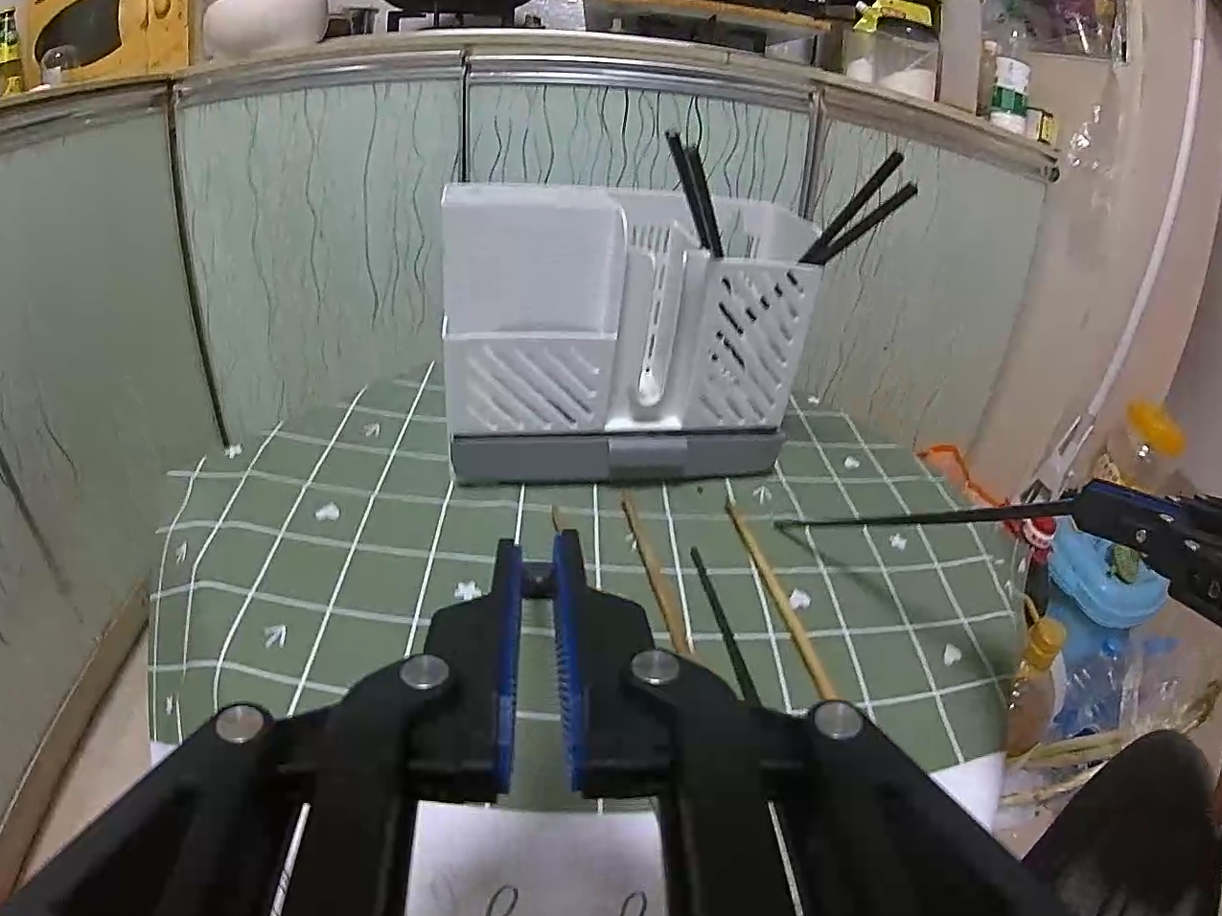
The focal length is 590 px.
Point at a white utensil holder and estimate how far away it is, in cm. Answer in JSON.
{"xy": [591, 313], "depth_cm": 34.8}
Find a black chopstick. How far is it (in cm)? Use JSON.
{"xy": [895, 157], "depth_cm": 26.8}
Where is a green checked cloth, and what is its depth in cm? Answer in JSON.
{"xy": [315, 547], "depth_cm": 33.3}
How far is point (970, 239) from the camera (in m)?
0.66
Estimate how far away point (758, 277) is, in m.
0.33
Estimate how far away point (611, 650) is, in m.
0.08
